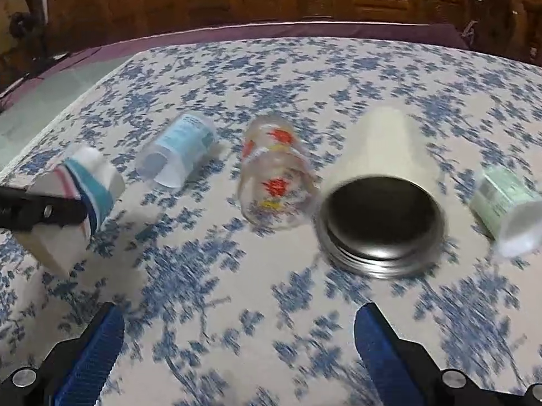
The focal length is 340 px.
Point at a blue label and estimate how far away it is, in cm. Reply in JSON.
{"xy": [179, 151], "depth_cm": 32.6}
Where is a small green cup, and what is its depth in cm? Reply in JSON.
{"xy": [514, 206], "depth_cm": 19.2}
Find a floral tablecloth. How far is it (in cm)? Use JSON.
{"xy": [218, 289], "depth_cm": 26.0}
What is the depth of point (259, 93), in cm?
48.2
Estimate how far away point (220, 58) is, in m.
0.624
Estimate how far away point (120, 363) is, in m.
0.227
